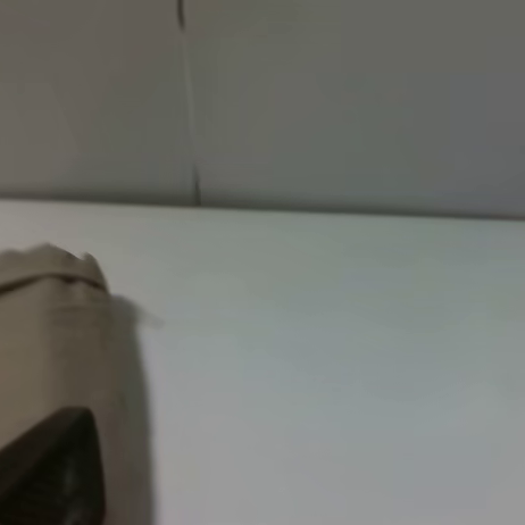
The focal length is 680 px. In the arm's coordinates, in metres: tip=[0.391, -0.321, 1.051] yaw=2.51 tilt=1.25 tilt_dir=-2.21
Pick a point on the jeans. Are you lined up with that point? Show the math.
Jeans: pixel (46, 342)
Spot straight below the gripper: below the picture
Gap right in the picture: about -0.203 m
Gap up in the picture: about 0.264 m
Picture right, in the arm's axes = (cos(yaw), sin(yaw)) = (cos(2.51), sin(2.51)) = (-0.807, 0.590)
Picture up, in the arm's axes = (-sin(yaw), cos(yaw)) = (-0.590, -0.807)
Move = gap right * picture right + gap up * picture up = -0.203 * (-0.807, 0.590) + 0.264 * (-0.590, -0.807) = (0.008, -0.333) m
New position = tip + move = (0.391, -0.321) + (0.008, -0.333) = (0.399, -0.654) m
Distance to move = sqrt(0.008^2 + (-0.333)^2) = 0.333 m
Lined up (within 0.02 m)? 0.333 >= 0.02, so no
